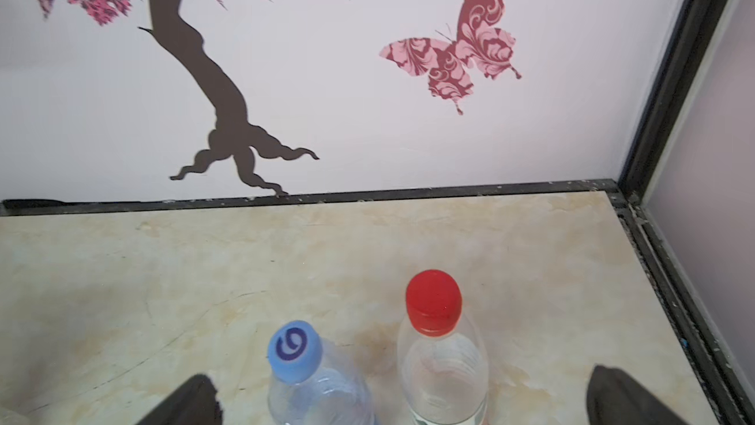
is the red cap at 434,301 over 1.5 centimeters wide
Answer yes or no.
Yes
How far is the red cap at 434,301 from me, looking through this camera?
That's 21.6 centimeters.
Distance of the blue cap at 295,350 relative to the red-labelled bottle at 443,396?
approx 10.0 centimeters
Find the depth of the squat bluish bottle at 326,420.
It's about 25.5 centimeters away.
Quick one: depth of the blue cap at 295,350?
The depth is 23.7 centimeters.
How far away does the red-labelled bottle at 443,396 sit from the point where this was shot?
About 25.4 centimeters from the camera.
